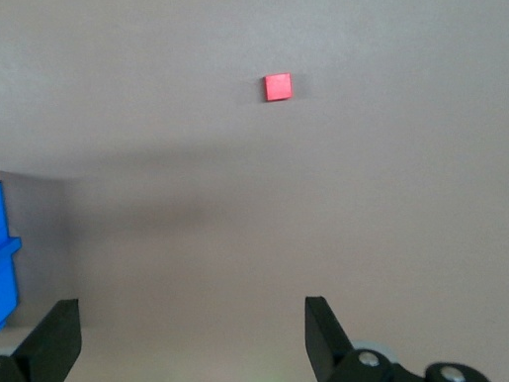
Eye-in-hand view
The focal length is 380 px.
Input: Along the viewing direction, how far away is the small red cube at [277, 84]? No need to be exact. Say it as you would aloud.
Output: fifty-four centimetres
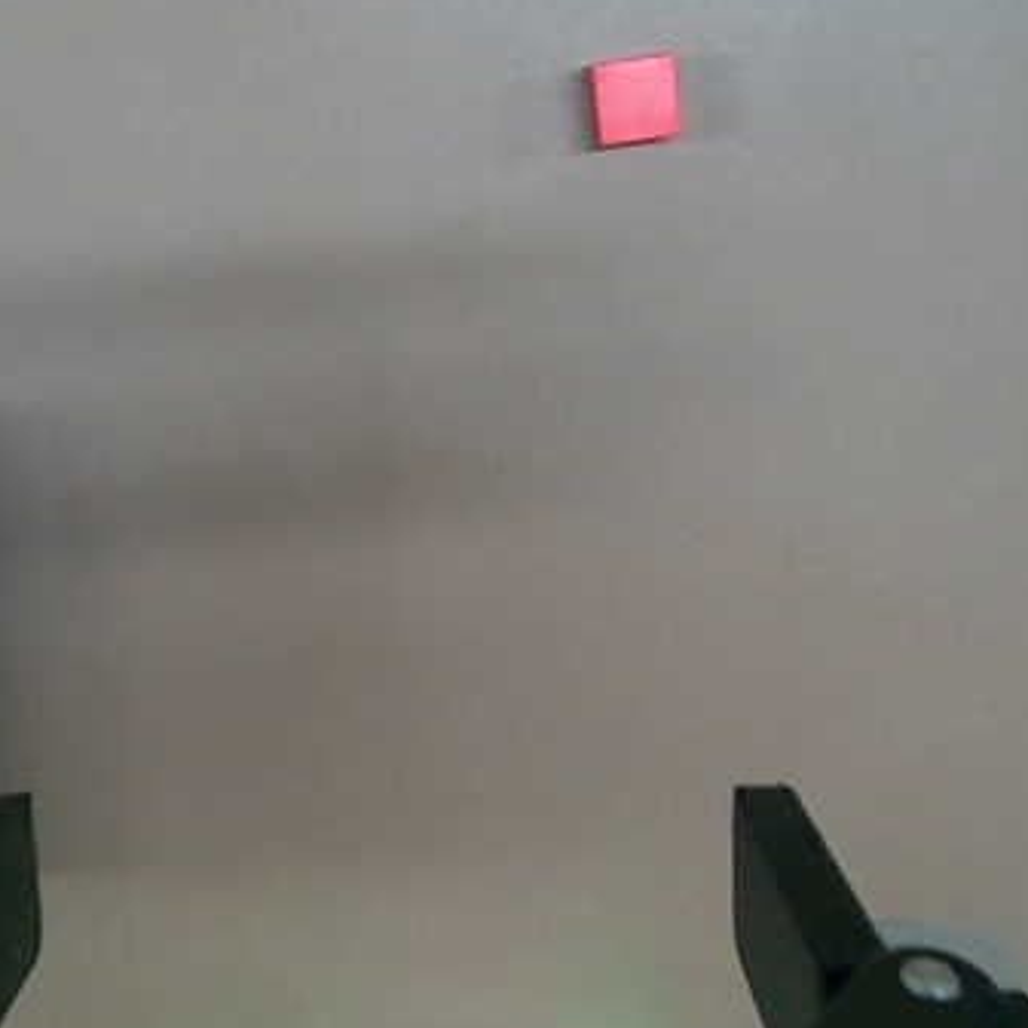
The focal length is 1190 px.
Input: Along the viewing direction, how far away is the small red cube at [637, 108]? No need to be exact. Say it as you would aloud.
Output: fifty centimetres
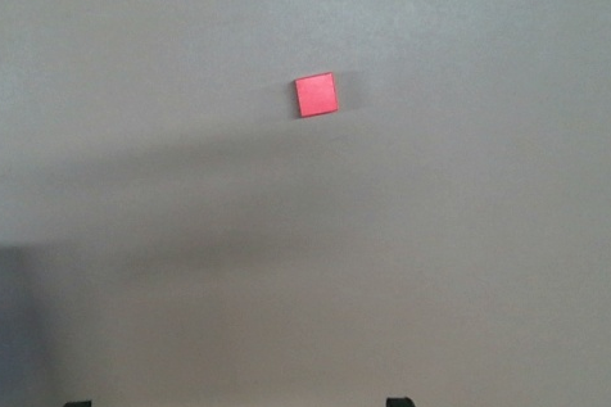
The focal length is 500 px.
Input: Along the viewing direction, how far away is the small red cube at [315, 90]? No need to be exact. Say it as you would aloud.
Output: forty-six centimetres
